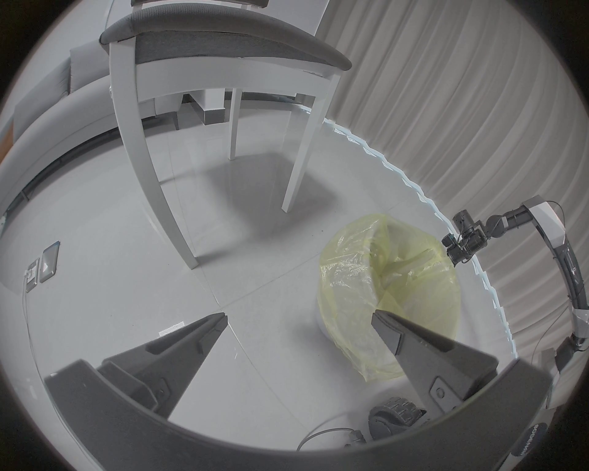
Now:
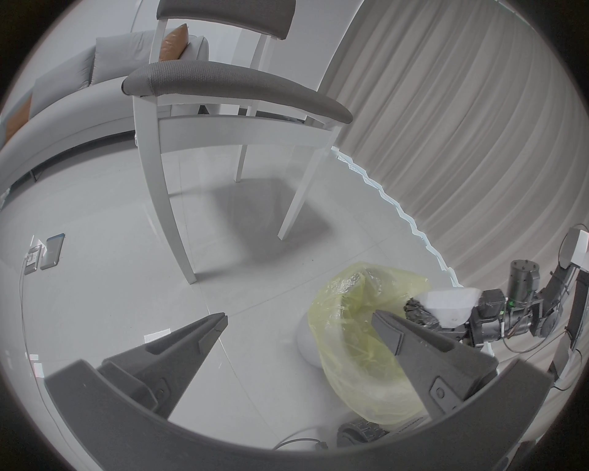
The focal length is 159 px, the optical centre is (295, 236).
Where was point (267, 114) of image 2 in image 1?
[256, 94]
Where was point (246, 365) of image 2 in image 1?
[263, 352]
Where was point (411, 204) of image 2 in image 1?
[416, 171]
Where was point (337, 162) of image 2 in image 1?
[335, 135]
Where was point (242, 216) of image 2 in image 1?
[241, 192]
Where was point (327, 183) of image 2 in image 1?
[327, 155]
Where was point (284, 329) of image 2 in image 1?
[300, 307]
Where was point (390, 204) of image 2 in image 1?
[394, 173]
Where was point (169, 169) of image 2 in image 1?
[159, 158]
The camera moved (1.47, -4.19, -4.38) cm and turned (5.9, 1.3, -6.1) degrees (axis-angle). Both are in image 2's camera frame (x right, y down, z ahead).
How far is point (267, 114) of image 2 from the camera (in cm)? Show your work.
In image 1: (256, 94)
Lens distortion: too large to triangulate
Depth: about 152.0 cm
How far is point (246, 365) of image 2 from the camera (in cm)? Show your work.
In image 1: (263, 352)
Lens distortion: too large to triangulate
Depth: about 30.4 cm
